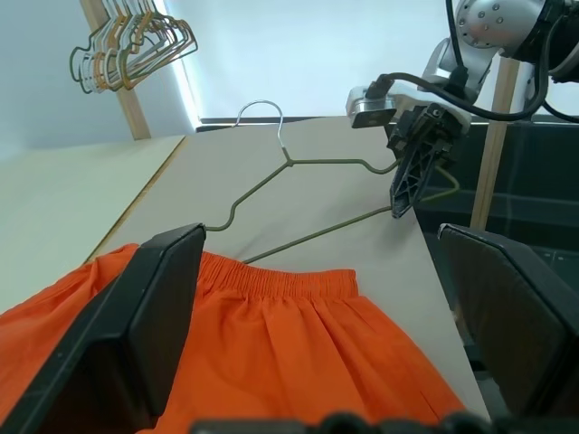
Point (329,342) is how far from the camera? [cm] Around 26.7 centimeters
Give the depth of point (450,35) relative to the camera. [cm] Around 34.0 centimeters
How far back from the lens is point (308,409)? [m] Around 0.228 meters
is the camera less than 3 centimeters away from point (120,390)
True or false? False
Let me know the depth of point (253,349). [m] Around 0.275 meters
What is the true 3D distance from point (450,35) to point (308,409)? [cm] Around 35.4 centimeters
